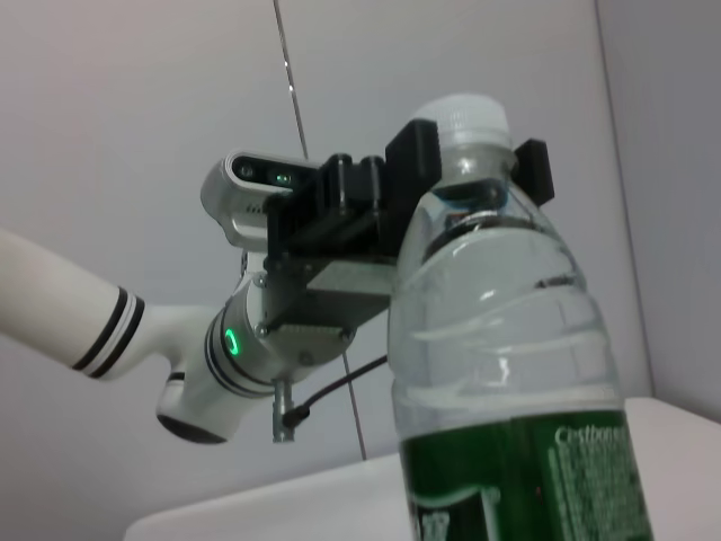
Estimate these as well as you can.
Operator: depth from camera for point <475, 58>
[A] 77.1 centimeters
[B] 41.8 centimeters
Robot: A
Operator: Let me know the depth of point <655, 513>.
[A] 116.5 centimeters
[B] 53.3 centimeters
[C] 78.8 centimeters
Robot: B
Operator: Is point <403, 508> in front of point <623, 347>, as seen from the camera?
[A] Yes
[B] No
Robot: A
